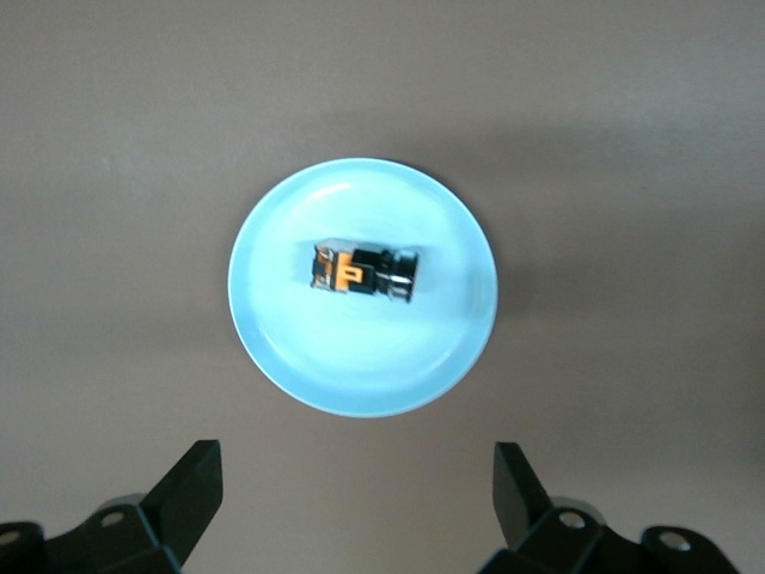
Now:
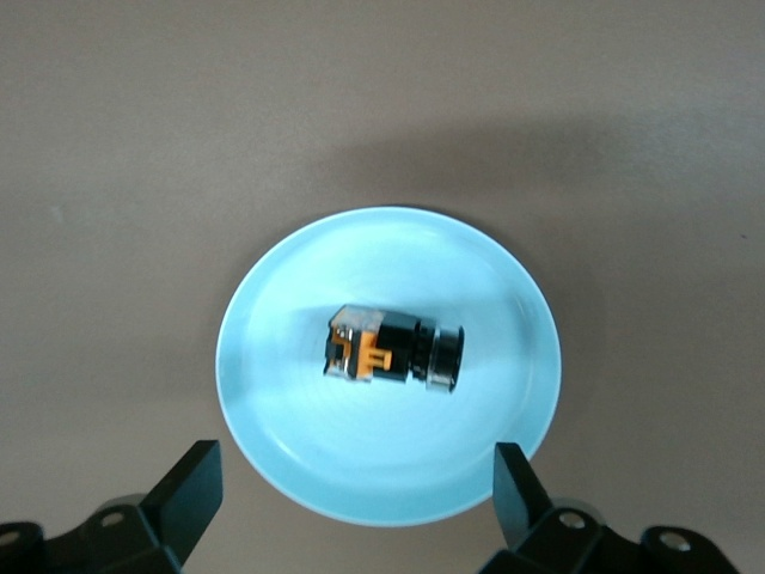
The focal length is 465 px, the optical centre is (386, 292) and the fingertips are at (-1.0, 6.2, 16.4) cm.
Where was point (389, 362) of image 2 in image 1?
[361, 277]
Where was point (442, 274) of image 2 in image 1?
[406, 215]
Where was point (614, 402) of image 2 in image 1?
[544, 320]
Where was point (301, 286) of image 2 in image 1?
[295, 222]
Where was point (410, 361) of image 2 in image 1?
[376, 276]
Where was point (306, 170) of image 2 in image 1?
[300, 130]
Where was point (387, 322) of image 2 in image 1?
[361, 248]
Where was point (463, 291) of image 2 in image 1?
[422, 229]
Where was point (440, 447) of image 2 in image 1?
[403, 354]
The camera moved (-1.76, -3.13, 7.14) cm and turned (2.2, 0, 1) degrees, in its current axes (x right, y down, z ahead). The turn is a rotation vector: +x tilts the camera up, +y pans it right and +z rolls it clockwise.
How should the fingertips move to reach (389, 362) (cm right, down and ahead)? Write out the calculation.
In image 1: (361, 277)
Lens distortion: small
Without the rotation = (361, 277) rotated by (-2.2, 0, -1) degrees = (361, 295)
Shift in y = 295 - 362 = -67 px
Pixels from centre = 295 - 292 = 3 px
Depth = (focal length · move down - pixels from centre · move ahead) / shift = (465 · (-3.13) - 3 · 7.14) / (-67) = (-1455.45 - 21.42) / (-67) = -1476.87 / (-67) = 22.0 cm
Right of the camera = (x - centre x) · depth / focal length = (389 - 386) · 22.0 / 465 = 0.1 cm
Down from the camera = (y - centre y) · depth / focal length = (362 - 292) · 22.0 / 465 = 3.3 cm
From the fingertips = (right, down, depth) - fingertips = (0.1, 3.3, 22.0) - (-1.0, 6.2, 16.4) = (1.1, -2.9, 5.6) cm
Between the fingers? no
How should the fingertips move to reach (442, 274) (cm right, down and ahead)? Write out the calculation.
In image 1: (406, 215)
Lens distortion: small
Without the rotation = (406, 215) rotated by (-2.2, 0, -1) degrees = (405, 233)
Shift in y = 233 - 274 = -41 px
Pixels from centre = 233 - 292 = -59 px
Depth = (focal length · move down - pixels from centre · move ahead) / shift = (465 · (-3.13) - (-59) · 7.14) / (-41) = (-1455.45 - (-421.26)) / (-41) = -1034.19 / (-41) = 25.2 cm
Right of the camera = (x - centre x) · depth / focal length = (442 - 386) · 25.2 / 465 = 3.0 cm
Down from the camera = (y - centre y) · depth / focal length = (274 - 292) · 25.2 / 465 = -1.0 cm
From the fingertips = (right, down, depth) - fingertips = (3.0, -1.0, 25.2) - (-1.0, 6.2, 16.4) = (4.0, -7.2, 8.8) cm
Between the fingers? no
